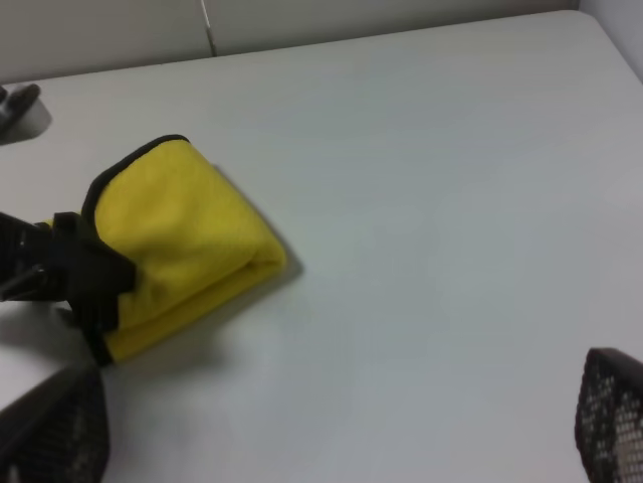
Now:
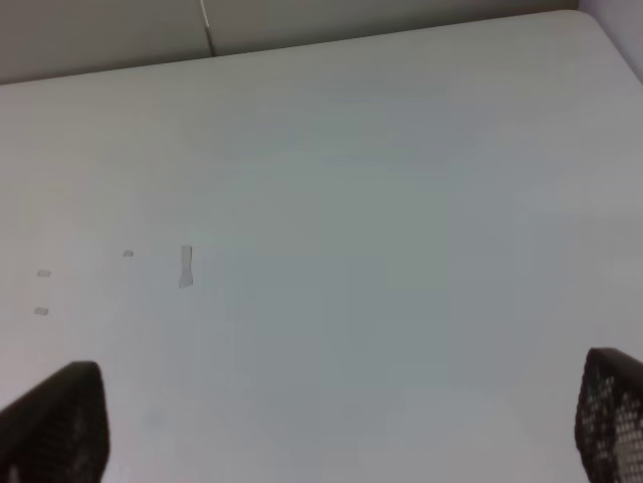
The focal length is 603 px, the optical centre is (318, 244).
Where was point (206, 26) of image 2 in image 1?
[207, 27]
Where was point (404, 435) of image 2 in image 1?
[405, 434]
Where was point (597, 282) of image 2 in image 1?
[597, 281]
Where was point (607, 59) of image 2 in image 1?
[607, 59]
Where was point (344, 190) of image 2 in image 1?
[345, 190]
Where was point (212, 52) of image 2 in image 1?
[213, 53]
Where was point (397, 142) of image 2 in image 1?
[398, 142]
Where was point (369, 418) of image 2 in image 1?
[370, 417]
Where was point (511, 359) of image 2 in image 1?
[512, 359]
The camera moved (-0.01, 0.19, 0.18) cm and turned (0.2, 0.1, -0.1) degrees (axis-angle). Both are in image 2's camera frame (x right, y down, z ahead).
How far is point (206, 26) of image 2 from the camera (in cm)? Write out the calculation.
Match in image 1: (207, 27)
Lens distortion: small
Corrected for the turn = (207, 27) rotated by (-0.2, -0.1, 0.1) degrees = (206, 29)
Disparity in y = 29 - 26 = 3 px, too small to triangulate
Depth: about 61.7 cm
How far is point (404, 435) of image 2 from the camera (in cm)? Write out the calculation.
Match in image 1: (405, 434)
Lens distortion: small
Corrected for the turn = (405, 434) rotated by (-0.2, -0.1, 0.1) degrees = (404, 436)
Disparity in y = 436 - 435 = 1 px, too small to triangulate
Depth: about 36.5 cm
